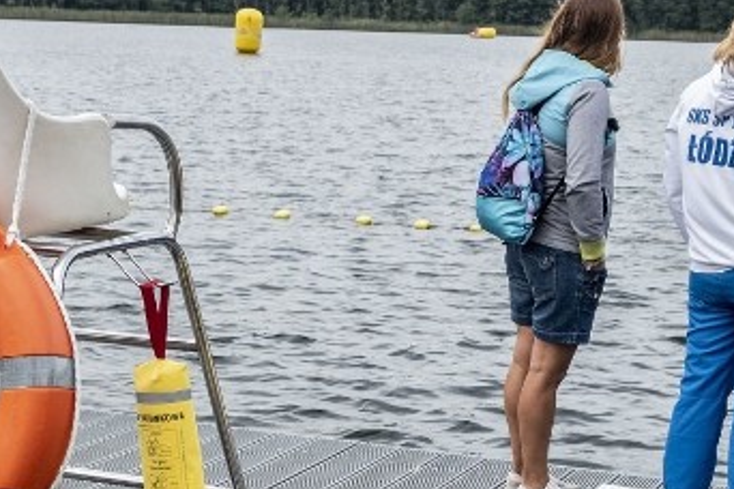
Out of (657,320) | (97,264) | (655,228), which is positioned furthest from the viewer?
(655,228)

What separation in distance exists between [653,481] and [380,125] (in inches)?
1256

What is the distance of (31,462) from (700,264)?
2.68 m

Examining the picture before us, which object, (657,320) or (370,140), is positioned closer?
(657,320)

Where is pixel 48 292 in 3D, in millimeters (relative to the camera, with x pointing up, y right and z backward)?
(-80, -523, -2840)

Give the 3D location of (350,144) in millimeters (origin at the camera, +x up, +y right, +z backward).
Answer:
(1840, -293, -32063)

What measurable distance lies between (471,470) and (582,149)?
149 cm

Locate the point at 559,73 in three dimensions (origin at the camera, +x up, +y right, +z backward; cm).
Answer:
(50, 57, -510)

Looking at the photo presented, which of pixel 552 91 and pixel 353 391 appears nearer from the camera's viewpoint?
pixel 552 91

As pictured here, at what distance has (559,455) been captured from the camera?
31.0 feet

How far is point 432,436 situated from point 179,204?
6.86m

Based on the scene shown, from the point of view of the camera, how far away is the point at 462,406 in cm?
1080

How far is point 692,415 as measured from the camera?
5065mm

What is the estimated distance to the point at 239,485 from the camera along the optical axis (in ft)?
10.8

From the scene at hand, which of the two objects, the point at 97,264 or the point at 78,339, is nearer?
the point at 78,339

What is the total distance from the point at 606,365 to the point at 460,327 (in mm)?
1753

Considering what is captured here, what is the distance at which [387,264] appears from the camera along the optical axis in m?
17.0

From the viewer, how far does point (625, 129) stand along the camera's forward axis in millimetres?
38550

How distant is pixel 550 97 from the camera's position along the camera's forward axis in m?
5.12

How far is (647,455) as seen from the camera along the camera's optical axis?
9487 mm

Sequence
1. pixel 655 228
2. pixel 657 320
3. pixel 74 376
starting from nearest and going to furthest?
pixel 74 376, pixel 657 320, pixel 655 228

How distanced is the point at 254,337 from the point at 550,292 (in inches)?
316

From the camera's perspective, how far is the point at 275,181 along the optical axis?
2473 centimetres
